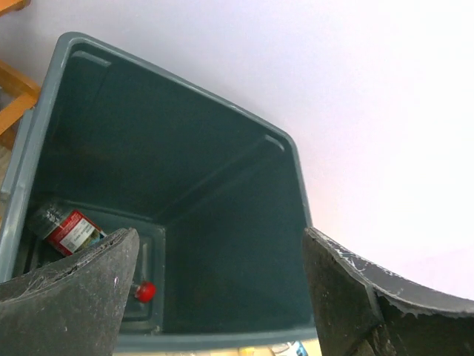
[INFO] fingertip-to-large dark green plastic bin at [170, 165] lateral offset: Left by 3 inches.
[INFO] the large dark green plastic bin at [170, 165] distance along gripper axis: 10 inches.
